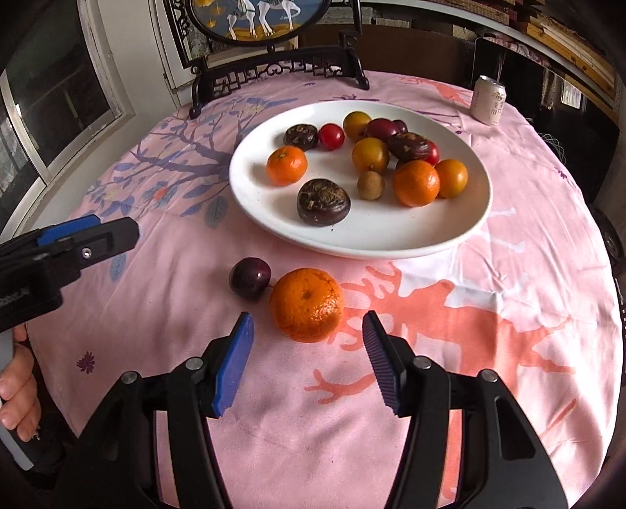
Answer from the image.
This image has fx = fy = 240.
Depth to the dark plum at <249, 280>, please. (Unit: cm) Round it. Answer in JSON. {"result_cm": 15}
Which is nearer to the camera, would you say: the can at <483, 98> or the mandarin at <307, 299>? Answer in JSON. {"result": "mandarin"}
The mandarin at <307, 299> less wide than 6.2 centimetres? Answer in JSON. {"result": true}
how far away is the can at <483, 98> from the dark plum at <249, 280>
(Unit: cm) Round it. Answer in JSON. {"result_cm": 47}
